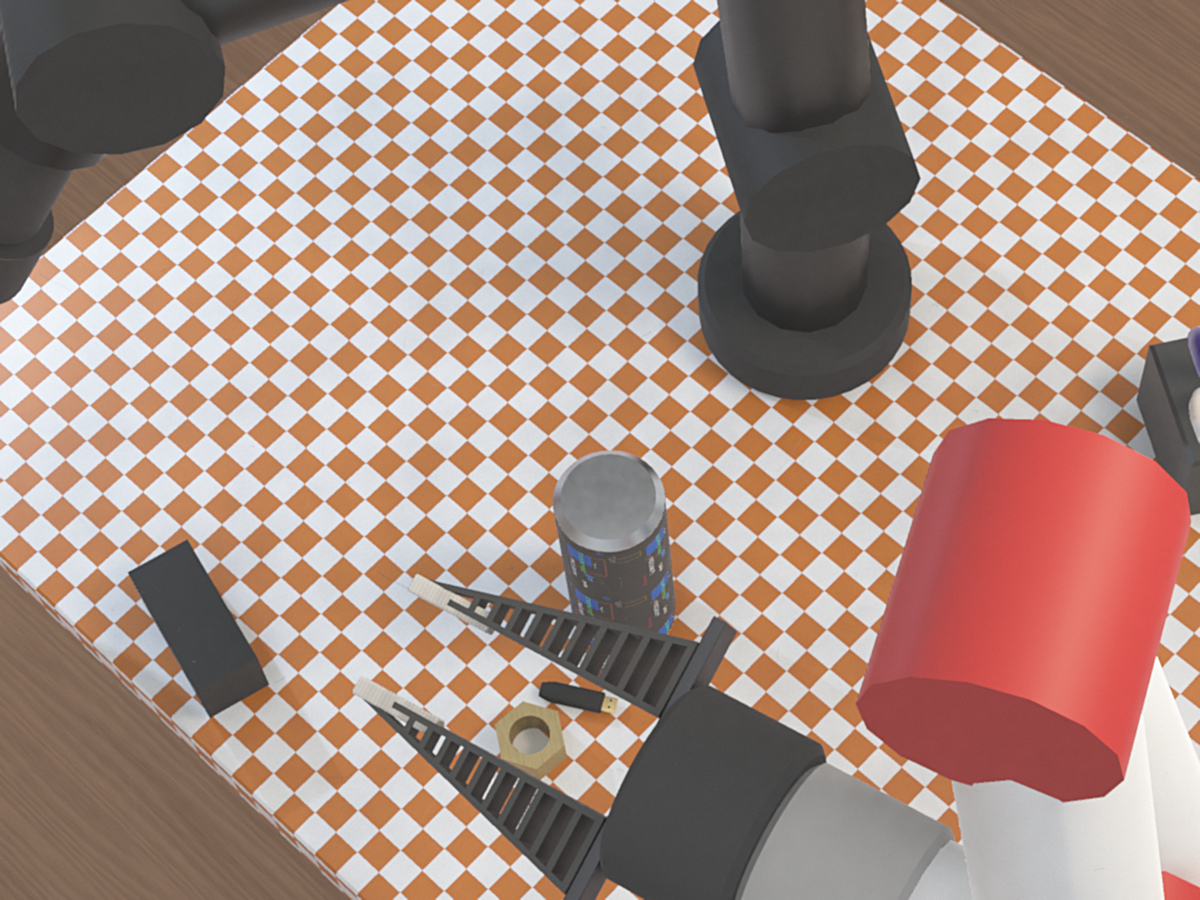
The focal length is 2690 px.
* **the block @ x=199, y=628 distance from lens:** 1.35 m
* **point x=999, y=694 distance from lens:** 0.80 m
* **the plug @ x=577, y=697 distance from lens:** 1.36 m
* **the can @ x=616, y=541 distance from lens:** 1.25 m
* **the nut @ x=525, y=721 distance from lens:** 1.35 m
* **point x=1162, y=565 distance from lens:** 0.84 m
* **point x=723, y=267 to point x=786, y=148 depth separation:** 0.19 m
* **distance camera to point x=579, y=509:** 1.26 m
